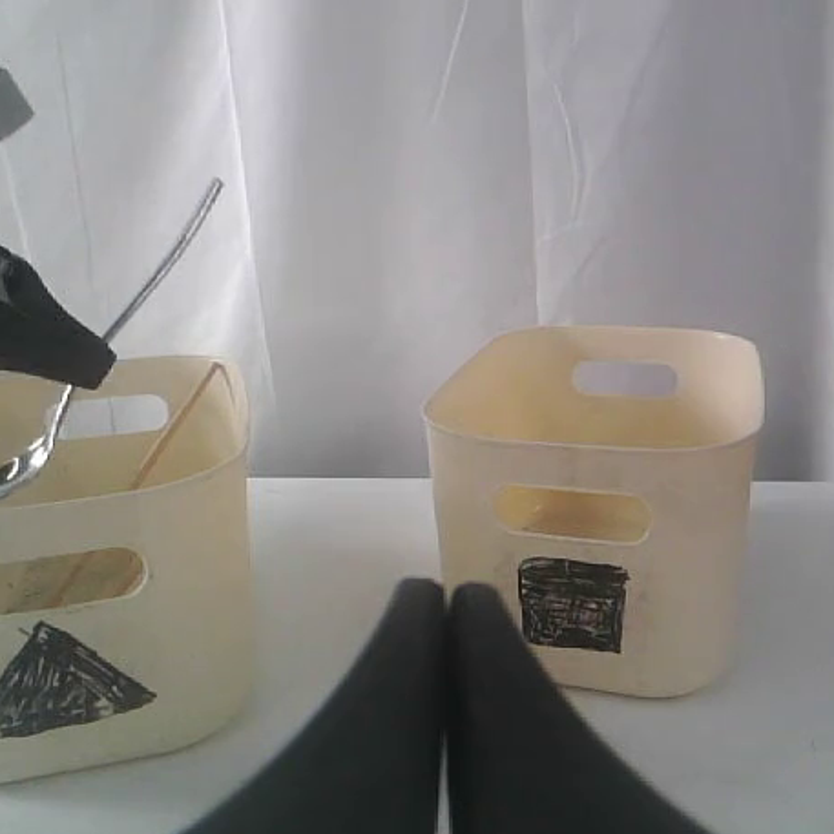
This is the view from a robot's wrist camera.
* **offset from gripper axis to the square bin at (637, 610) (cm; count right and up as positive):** [+10.0, -18.4]
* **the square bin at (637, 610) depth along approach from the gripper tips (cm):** 28.6
